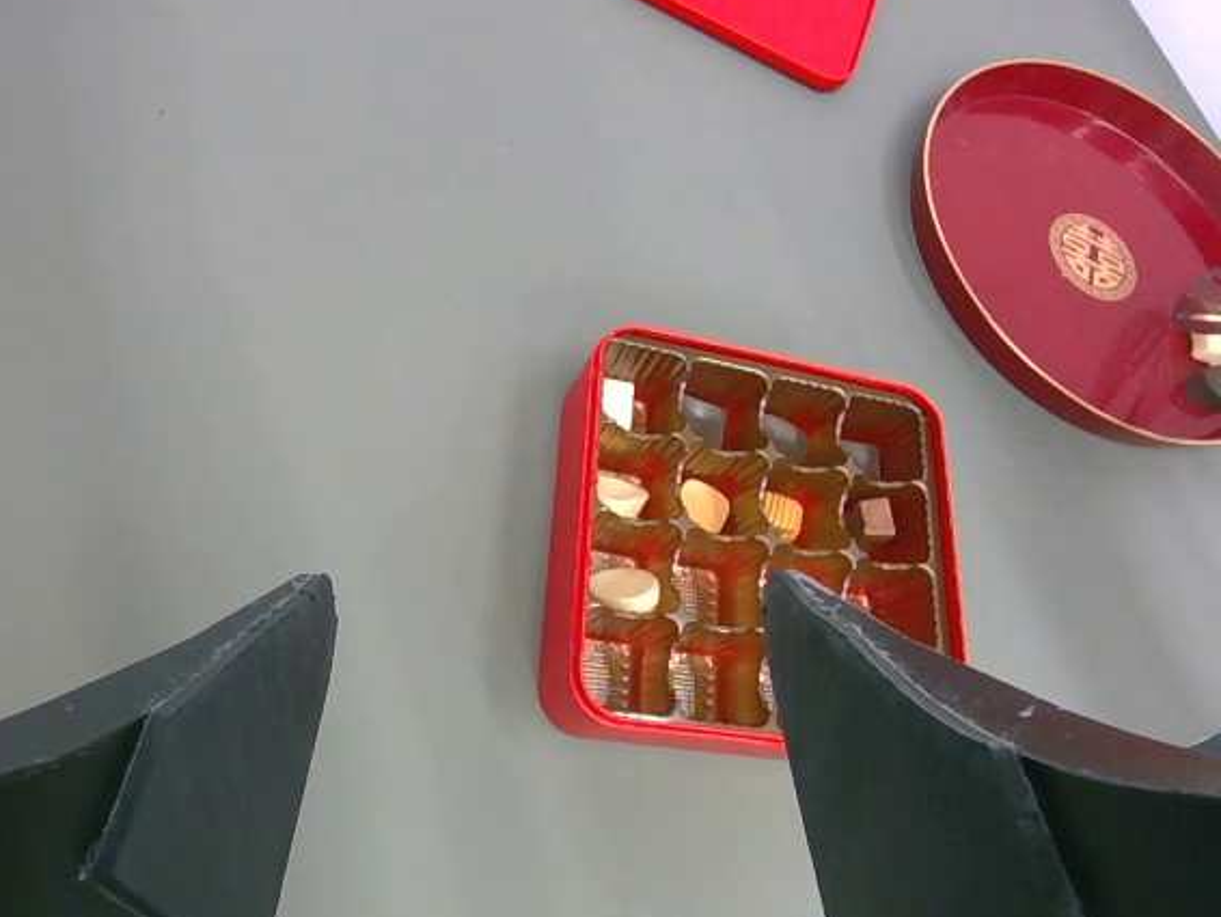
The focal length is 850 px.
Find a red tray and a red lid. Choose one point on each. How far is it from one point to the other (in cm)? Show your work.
Red tray: at (825, 439), depth ≈ 43.0 cm
Red lid: at (1064, 193), depth ≈ 59.2 cm
Gap across the image ≈ 29.2 cm
Depth gap = 59.2 - 43.0 = 16.2 cm
Straight-line distance = √(gap across the image² + depth gap²) = √(29.2² + 16.2²) = 33.4 cm
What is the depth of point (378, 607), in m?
0.375
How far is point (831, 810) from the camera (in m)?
0.112
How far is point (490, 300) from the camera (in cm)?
44.4
